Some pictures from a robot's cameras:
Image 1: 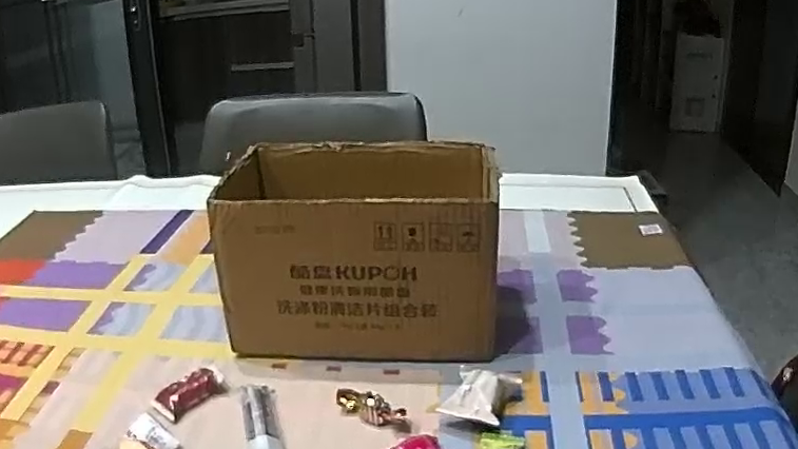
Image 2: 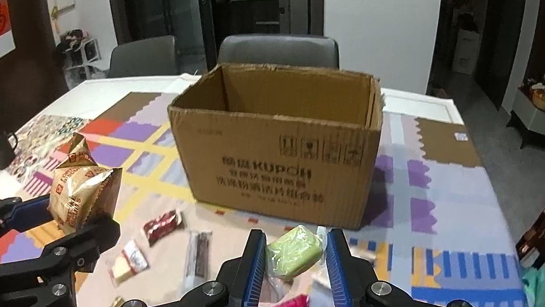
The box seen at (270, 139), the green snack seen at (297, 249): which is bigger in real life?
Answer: The box
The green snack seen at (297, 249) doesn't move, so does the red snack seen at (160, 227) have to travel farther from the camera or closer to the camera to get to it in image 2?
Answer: Closer
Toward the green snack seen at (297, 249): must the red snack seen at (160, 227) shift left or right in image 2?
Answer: Right
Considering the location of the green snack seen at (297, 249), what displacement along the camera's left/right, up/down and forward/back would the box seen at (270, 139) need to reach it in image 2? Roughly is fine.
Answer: Right by 26 mm, down by 60 mm and back by 156 mm
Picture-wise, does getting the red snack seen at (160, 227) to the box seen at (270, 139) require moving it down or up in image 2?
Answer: Up
